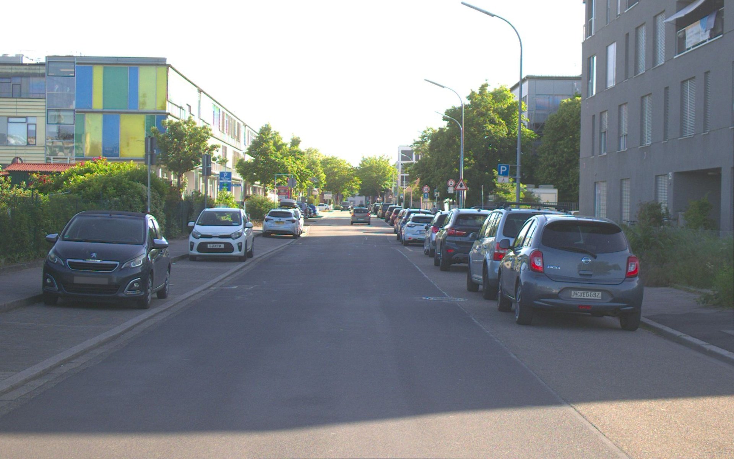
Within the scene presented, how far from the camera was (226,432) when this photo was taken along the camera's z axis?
891 cm

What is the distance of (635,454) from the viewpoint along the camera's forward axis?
8.32 metres

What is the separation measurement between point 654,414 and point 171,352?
18.6 ft

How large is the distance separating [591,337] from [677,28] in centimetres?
4580

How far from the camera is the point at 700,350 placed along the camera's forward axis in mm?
15775

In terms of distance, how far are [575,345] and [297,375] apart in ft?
14.6

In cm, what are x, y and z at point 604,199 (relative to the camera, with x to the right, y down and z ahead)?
(1410, -151, 7692)

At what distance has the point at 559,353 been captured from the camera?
14.4m

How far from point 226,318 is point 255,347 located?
4180 millimetres

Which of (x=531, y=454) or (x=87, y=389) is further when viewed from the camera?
(x=87, y=389)

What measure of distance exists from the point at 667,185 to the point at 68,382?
5265cm

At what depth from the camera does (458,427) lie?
9218 millimetres

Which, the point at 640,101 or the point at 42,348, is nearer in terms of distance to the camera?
the point at 42,348

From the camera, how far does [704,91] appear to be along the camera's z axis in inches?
2187

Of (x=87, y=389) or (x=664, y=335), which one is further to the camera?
(x=664, y=335)

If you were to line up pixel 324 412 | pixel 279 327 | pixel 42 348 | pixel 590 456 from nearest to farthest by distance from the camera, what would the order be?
pixel 590 456
pixel 324 412
pixel 42 348
pixel 279 327

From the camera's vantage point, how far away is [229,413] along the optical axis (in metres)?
9.72

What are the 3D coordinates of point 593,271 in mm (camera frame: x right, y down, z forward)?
(3018, 611, 17312)

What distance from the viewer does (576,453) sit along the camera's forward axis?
27.7 feet

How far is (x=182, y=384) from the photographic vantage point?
11.3 m

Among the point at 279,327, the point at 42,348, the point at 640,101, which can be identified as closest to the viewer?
the point at 42,348

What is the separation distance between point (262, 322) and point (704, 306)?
7745mm

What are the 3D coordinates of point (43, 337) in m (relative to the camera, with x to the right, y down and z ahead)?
(-3.70, 1.29, 15.08)
